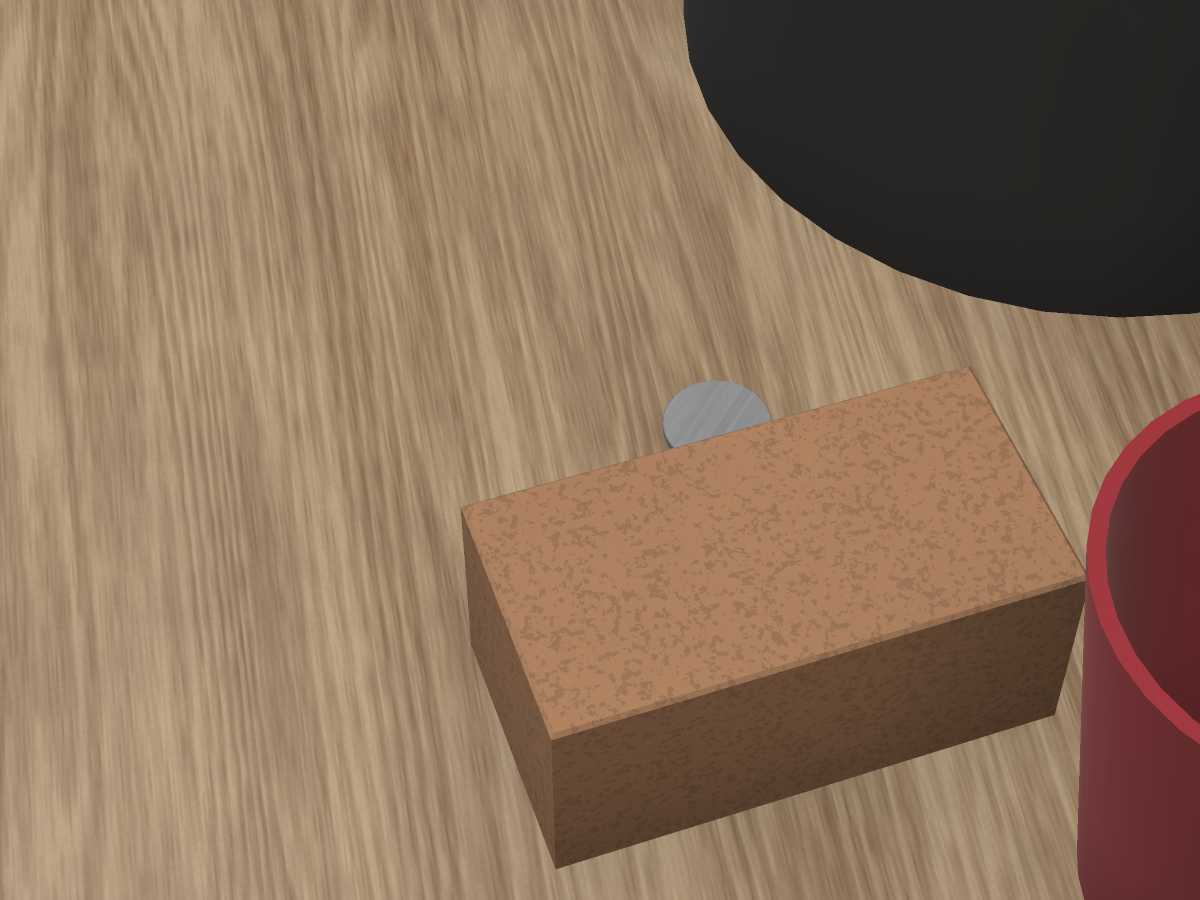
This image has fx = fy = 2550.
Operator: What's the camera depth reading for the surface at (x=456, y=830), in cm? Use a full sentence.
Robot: From where the picture was taken, the surface at (x=456, y=830) is about 48.9 centimetres away.
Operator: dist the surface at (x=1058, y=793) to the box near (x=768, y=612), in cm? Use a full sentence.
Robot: Between the surface at (x=1058, y=793) and the box near (x=768, y=612), the distance is 7.7 centimetres.
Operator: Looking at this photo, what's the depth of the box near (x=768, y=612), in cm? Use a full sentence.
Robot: The z-distance from the camera to the box near (x=768, y=612) is 46.1 centimetres.
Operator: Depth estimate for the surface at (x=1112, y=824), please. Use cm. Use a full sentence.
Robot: Looking through the camera, the surface at (x=1112, y=824) is about 43.8 centimetres away.
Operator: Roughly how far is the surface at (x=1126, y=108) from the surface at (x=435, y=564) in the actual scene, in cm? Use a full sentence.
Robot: As the crow flies, the surface at (x=1126, y=108) to the surface at (x=435, y=564) is 16.9 centimetres.
